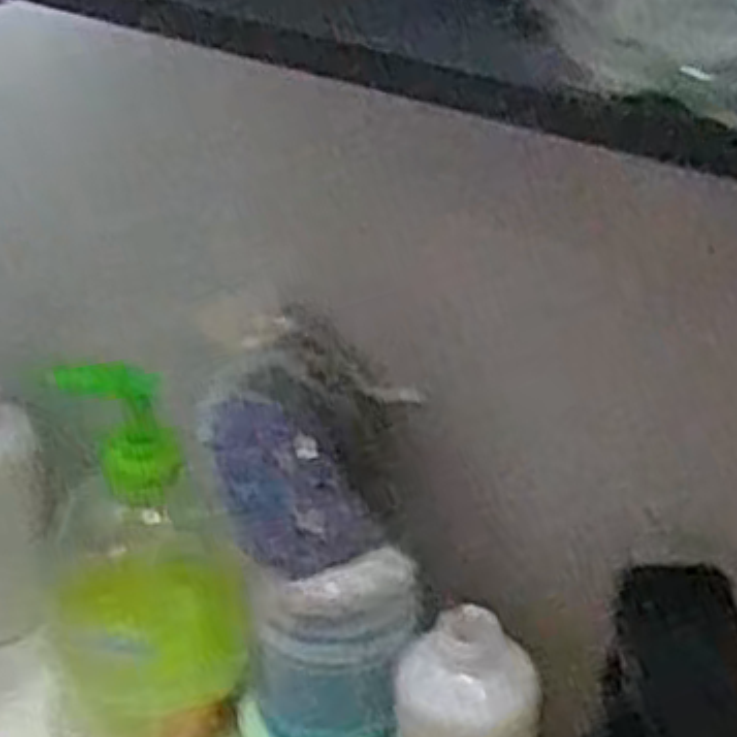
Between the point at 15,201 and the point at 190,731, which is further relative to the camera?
the point at 190,731

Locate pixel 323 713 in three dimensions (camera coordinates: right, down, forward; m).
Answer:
(-0.018, 0.143, 0.591)

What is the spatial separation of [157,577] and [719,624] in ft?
0.826

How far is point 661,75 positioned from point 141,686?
395mm

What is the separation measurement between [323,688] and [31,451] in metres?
0.194

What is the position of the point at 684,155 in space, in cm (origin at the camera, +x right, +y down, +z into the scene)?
(8.7, -5.8, 36.9)

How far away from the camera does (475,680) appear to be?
1.817ft

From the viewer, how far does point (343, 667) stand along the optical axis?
0.577 m

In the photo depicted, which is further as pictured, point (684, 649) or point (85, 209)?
point (85, 209)

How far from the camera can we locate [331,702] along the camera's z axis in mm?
588

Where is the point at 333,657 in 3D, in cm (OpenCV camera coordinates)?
(-1.4, 11.7, 57.3)

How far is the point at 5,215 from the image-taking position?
580 millimetres

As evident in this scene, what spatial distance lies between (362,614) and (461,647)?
0.041 meters

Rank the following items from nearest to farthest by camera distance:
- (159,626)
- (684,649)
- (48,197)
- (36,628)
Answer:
(684,649), (48,197), (159,626), (36,628)

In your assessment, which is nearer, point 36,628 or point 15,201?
point 15,201

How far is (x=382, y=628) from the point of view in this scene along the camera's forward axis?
1.854ft

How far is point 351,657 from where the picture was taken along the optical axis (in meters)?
0.573

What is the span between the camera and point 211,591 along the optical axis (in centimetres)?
61.6

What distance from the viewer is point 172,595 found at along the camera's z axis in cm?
62.8

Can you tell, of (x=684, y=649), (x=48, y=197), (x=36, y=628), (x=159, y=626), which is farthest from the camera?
(x=36, y=628)

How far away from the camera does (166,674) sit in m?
0.632

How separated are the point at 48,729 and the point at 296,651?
157 mm

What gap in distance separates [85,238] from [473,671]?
239 mm
